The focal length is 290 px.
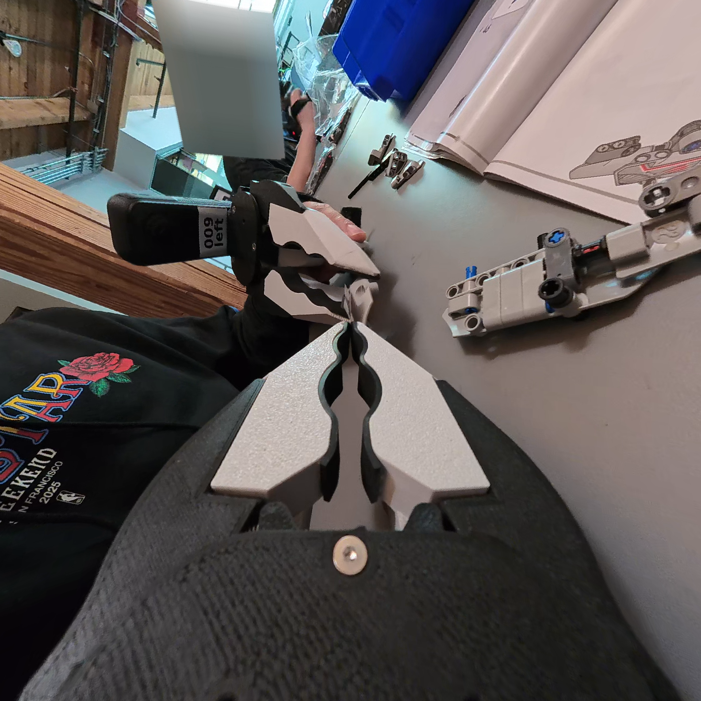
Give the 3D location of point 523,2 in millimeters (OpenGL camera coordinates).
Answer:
(128, 258, -218)

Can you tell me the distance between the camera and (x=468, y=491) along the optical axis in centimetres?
6.4

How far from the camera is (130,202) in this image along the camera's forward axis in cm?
18.4

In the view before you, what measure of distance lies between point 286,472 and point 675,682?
0.302 ft

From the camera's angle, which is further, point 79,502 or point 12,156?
point 12,156

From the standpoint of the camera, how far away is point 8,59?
291.4 centimetres

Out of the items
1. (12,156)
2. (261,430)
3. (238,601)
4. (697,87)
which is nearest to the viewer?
(238,601)

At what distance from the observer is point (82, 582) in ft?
0.669

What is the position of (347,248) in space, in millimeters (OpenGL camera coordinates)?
(-2, 59, -171)

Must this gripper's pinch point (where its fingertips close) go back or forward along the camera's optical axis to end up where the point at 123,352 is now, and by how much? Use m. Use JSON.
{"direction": "forward", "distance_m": 0.184}

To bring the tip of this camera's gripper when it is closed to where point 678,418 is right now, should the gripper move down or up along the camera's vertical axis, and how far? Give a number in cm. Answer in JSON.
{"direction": "down", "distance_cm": 3.2}

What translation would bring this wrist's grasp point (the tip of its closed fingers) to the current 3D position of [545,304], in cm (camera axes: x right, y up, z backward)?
(6.6, 0.1, 5.3)

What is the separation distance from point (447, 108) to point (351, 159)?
31.5 cm

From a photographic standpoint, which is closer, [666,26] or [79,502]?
[666,26]

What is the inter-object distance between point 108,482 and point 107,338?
18.0cm

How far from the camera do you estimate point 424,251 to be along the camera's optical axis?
0.678 feet

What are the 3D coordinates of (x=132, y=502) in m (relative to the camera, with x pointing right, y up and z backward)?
(-0.181, -0.127, -0.245)

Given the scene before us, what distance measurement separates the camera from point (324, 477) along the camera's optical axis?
72 mm

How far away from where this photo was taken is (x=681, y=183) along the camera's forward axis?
0.078 m

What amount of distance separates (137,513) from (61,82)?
5977 millimetres

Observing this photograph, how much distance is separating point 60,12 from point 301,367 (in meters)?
5.722

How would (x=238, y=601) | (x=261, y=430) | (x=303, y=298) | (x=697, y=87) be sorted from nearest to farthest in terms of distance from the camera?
(x=238, y=601) < (x=261, y=430) < (x=697, y=87) < (x=303, y=298)

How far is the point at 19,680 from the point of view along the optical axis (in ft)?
0.555

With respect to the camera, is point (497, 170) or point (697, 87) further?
point (497, 170)

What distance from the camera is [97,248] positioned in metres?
0.696

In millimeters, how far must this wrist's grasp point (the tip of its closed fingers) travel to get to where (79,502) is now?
258

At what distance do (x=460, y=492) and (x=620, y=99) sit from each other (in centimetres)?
16.7
